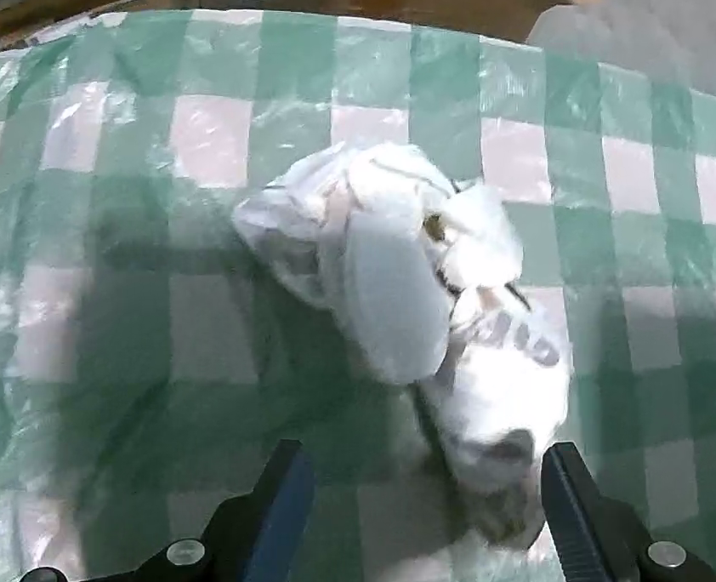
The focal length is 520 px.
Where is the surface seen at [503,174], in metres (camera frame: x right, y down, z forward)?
(0.057, -0.047, 0.198)

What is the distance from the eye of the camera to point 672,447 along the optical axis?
0.183 m

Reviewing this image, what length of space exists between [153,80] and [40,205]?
0.199ft

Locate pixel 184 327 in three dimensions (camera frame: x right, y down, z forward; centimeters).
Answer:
(-5.4, 1.1, 15.6)

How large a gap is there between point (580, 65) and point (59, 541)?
0.883ft

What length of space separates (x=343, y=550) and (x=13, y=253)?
0.145 metres

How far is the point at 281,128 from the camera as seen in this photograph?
0.598ft

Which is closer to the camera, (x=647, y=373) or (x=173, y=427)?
(x=173, y=427)

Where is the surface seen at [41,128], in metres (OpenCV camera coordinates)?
(-0.117, -0.059, 0.159)

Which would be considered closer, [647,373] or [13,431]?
[13,431]

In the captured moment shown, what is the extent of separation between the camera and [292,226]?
0.147 m

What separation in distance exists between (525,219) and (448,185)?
2.15 inches

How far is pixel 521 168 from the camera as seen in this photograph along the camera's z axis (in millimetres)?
199

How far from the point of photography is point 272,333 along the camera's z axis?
0.537 feet

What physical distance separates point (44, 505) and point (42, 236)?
0.270 ft

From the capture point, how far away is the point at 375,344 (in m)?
0.133

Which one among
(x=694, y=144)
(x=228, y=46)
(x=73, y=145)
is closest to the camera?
(x=73, y=145)

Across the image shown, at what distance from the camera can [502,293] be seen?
150 millimetres

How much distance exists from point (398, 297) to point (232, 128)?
9.1cm

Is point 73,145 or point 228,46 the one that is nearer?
point 73,145

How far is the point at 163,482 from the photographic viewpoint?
140 mm

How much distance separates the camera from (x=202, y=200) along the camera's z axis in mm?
169

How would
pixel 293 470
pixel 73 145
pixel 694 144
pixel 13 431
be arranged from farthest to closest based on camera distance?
1. pixel 694 144
2. pixel 73 145
3. pixel 13 431
4. pixel 293 470
